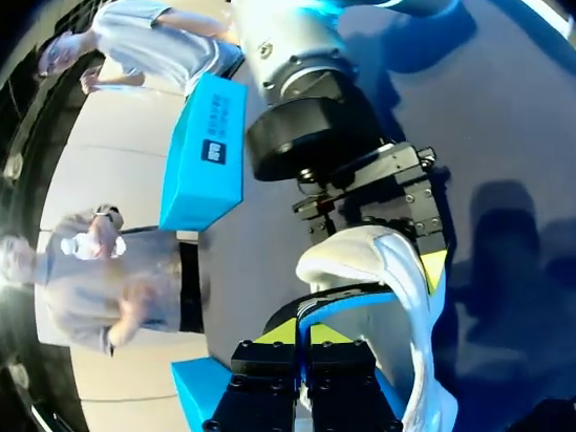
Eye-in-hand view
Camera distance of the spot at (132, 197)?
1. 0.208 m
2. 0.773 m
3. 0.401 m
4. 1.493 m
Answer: 4. 1.493 m
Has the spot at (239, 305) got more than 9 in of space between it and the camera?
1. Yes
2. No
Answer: 1. Yes
